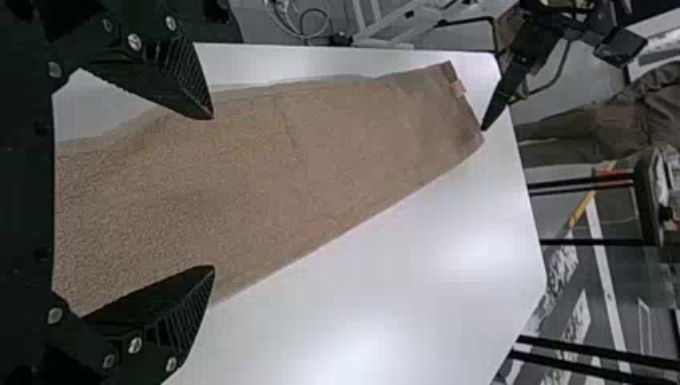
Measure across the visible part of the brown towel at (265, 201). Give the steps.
Physical size ≈ 17.4 cm
Opposite edges: (237, 92), (282, 266)
Size in the image = √((282 - 237)² + (266 - 92)²) = 180 px
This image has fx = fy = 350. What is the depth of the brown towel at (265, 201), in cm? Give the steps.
Distance = focal length · physical size / size in the image = 350 · 17.4 / 180 = 33.8 cm
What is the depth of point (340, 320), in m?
0.396
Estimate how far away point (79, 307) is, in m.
0.228
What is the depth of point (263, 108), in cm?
35.0
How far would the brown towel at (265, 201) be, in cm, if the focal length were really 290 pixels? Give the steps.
Distance = focal length · physical size / size in the image = 290 · 17.4 / 180 = 28.0 cm
